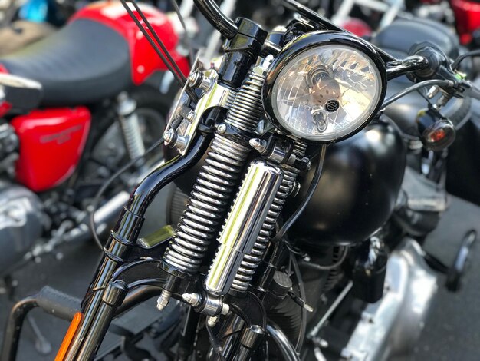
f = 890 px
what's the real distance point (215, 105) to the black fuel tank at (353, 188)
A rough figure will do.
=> Approximately 1 ft
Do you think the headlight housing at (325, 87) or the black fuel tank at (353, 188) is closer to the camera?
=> The headlight housing
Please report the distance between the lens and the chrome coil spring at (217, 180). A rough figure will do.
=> Approximately 4 ft
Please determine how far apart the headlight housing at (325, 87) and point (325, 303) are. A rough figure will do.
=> Approximately 2 ft
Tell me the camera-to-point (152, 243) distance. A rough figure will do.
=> Approximately 4 ft
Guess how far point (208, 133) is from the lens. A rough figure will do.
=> Approximately 4 ft
